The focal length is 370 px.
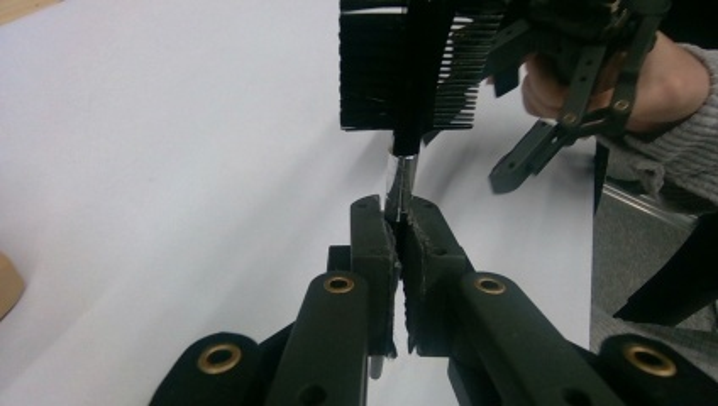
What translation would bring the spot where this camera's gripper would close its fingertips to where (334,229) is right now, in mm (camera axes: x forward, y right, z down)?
(135, -26, 10)

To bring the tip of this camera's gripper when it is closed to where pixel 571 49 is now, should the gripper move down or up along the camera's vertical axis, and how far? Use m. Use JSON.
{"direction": "up", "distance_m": 0.093}

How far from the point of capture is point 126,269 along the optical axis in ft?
0.677

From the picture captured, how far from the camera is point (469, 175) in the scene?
0.304 meters

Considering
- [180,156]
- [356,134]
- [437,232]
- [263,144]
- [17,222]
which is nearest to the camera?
[437,232]

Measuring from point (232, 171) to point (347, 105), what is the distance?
0.641ft

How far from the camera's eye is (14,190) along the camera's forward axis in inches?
8.71

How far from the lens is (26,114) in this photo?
10.04 inches

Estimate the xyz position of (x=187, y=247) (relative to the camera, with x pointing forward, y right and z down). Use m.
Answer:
(0.221, -0.104, 0.027)

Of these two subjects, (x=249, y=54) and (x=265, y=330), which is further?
(x=249, y=54)

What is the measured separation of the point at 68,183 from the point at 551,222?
13.54 inches

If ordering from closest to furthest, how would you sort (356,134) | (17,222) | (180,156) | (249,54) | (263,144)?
(17,222) < (180,156) < (263,144) < (356,134) < (249,54)

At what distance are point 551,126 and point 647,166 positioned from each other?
0.144 m

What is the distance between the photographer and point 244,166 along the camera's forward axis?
265 millimetres

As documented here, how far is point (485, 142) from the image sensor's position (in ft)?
1.091

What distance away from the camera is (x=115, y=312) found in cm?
19.3

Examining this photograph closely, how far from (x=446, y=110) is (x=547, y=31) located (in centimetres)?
16.7

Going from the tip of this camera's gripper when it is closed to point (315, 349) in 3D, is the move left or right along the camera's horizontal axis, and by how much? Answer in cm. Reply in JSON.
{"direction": "left", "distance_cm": 1.6}

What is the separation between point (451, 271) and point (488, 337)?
2.1 centimetres

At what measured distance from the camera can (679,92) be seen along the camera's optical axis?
225mm

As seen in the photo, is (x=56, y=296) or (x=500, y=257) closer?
(x=56, y=296)

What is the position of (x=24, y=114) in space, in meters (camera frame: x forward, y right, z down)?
(0.255, -0.234, -0.062)

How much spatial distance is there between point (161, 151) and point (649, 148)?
349 mm

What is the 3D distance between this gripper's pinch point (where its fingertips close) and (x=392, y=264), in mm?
31

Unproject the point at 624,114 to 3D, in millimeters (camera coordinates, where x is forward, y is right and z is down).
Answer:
(176, 127, -43)

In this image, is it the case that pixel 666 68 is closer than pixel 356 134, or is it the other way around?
pixel 666 68

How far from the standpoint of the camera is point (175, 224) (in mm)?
228
